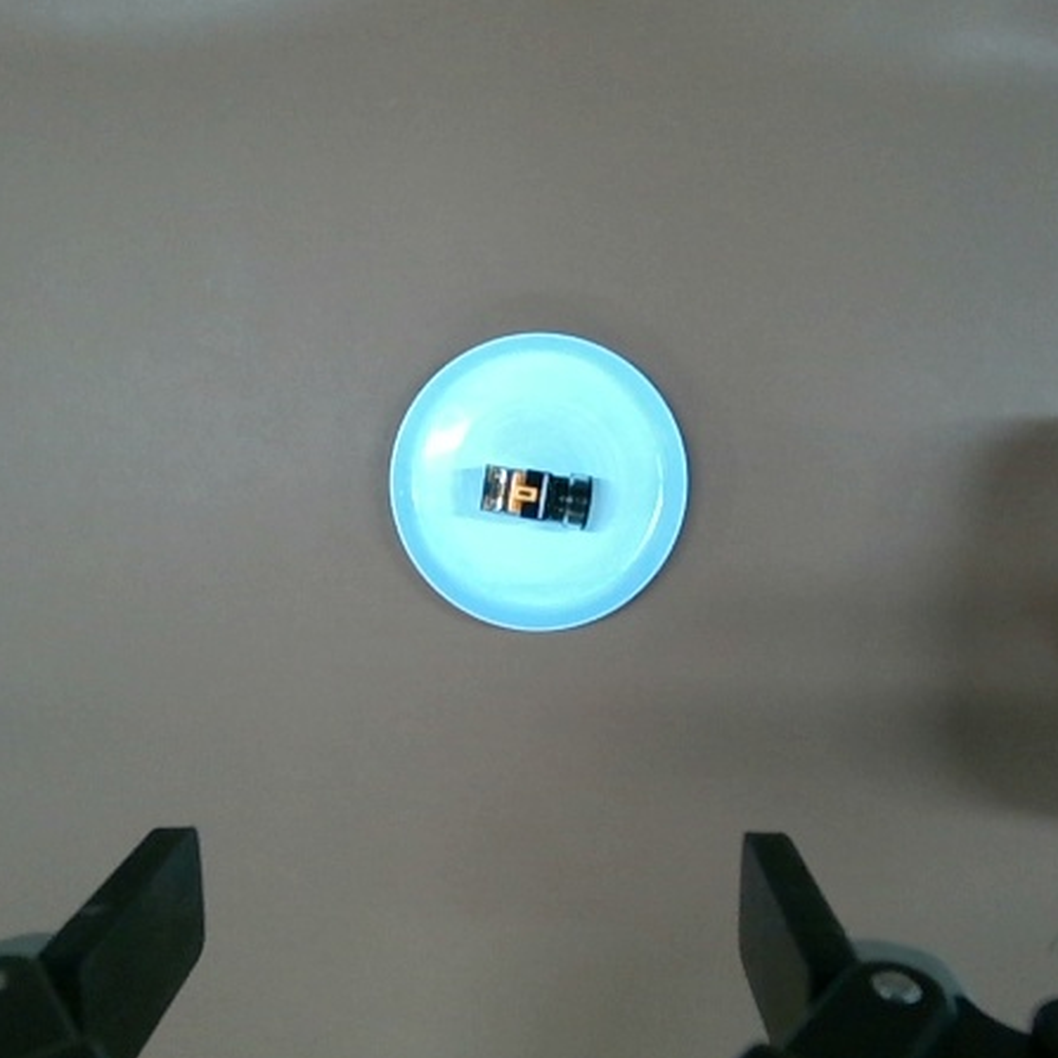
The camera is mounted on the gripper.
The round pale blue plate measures 18.6 centimetres across.
